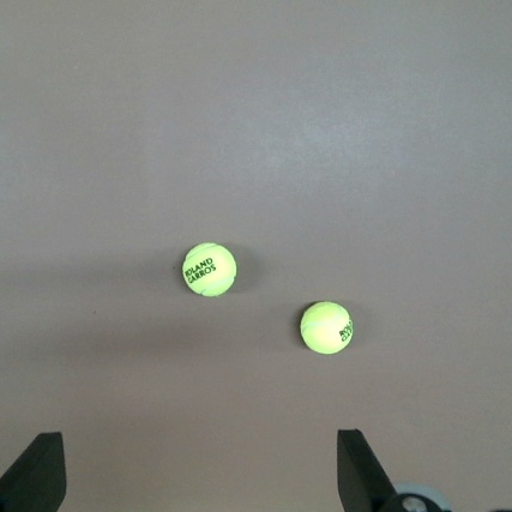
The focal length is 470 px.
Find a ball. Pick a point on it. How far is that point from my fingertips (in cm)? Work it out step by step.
Where the fingertips would meet: at (201, 439), depth ≈ 16.4 cm
Ball: at (209, 269), depth ≈ 58.5 cm
Ahead = object depth − fingertip depth = 58.5 − 16.4 = 42.1 cm
Right of the fingertips ≈ -1.8 cm
Down from the fingertips ≈ -6.1 cm
Distance = √(ahead² + right² + down²) = √(42.1² + (-1.8)² + (-6.1)²) = 42.6 cm
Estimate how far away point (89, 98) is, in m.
0.601
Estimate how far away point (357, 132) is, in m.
0.600
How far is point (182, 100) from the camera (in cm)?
59.8
